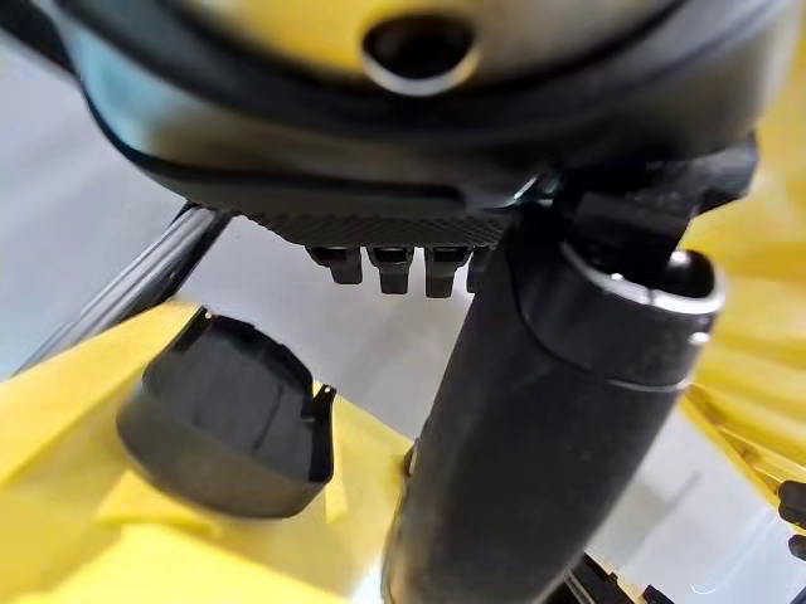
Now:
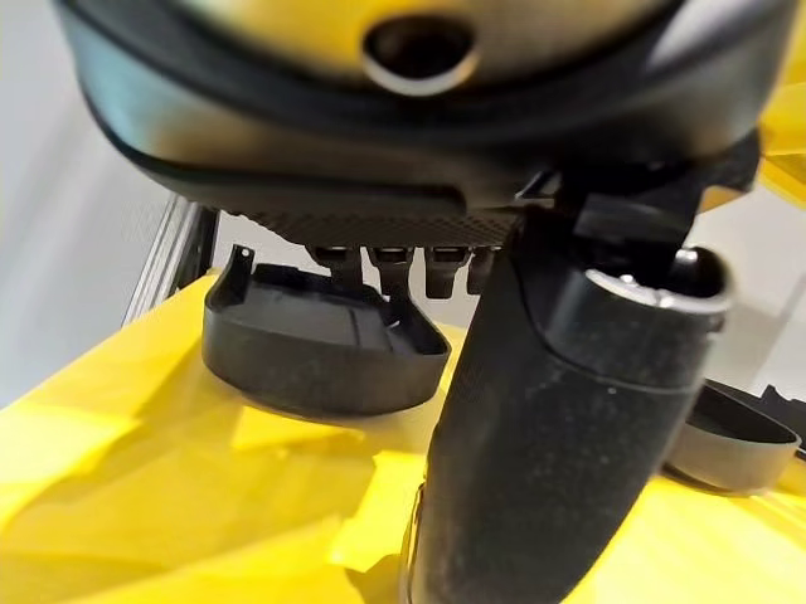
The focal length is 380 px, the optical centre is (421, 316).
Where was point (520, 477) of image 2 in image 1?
on the gripper
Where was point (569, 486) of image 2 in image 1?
on the gripper
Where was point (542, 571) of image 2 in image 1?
on the gripper
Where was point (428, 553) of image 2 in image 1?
on the gripper
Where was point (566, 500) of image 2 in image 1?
on the gripper
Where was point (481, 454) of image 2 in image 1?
on the gripper
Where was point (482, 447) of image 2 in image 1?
on the gripper
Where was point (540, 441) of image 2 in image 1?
on the gripper
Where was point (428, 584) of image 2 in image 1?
on the gripper
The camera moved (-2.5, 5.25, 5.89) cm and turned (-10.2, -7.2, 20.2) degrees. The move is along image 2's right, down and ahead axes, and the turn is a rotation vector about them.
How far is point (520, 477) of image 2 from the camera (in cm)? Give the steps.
Same point in image 1: it moves with the camera, so can't triangulate
Estimated depth ≈ 6.4 cm
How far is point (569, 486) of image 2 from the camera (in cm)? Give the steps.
Same point in image 1: it moves with the camera, so can't triangulate
Estimated depth ≈ 6.2 cm
